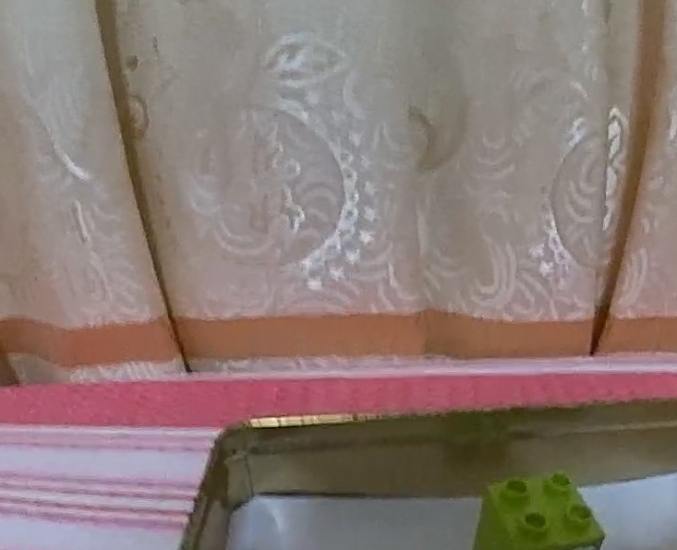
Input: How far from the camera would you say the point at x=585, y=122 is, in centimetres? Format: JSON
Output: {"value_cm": 28.7}
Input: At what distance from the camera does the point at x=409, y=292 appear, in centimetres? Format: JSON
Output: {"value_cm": 33.7}
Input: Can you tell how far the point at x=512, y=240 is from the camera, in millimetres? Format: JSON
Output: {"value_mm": 326}
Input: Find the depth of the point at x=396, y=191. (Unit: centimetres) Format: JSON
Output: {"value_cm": 31.0}
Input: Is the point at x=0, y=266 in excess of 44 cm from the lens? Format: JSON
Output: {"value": false}
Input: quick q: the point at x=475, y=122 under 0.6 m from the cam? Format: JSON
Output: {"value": true}
